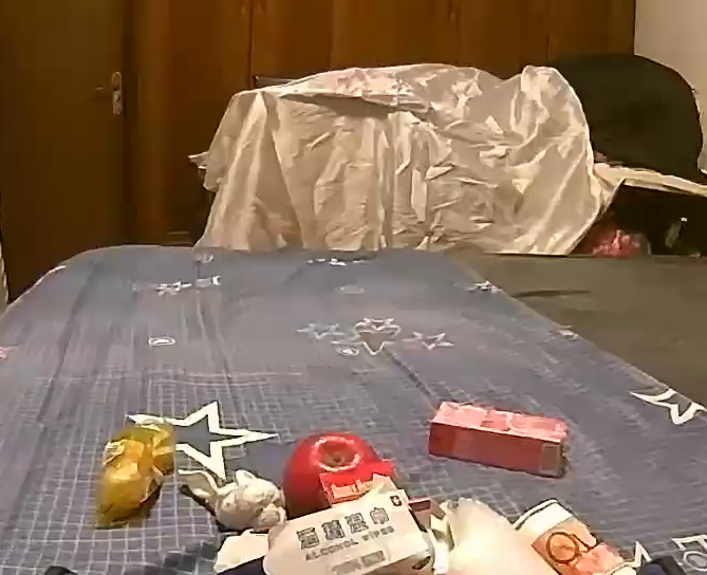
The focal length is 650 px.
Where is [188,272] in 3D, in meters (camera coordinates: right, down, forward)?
(-0.313, -0.035, 1.219)

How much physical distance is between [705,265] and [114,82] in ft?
7.57

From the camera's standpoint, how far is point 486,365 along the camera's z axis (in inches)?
33.13

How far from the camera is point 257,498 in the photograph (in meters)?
0.45

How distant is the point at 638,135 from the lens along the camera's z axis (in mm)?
1920

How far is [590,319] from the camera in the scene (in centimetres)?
110.3

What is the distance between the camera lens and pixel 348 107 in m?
1.77

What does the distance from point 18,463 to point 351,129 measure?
4.689 ft

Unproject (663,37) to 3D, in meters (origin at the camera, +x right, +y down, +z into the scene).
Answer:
(1.189, -1.030, 2.228)

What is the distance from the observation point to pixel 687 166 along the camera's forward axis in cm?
191.0

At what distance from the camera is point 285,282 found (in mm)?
1179

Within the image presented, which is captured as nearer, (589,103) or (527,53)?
(589,103)

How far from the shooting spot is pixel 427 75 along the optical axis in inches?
81.11

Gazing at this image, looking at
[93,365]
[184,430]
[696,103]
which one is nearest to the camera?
[184,430]

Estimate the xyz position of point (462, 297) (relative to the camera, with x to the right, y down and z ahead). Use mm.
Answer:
(196, 16, 1170)

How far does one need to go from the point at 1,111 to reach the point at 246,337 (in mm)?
2217

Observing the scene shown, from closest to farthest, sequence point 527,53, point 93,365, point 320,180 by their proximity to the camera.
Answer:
1. point 93,365
2. point 320,180
3. point 527,53

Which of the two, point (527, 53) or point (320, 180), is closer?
point (320, 180)

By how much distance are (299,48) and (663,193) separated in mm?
1285

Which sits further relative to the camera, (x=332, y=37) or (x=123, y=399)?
(x=332, y=37)

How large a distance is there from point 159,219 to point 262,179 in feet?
2.21

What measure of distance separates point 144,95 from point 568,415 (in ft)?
6.25

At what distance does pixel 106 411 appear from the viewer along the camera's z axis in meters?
0.63
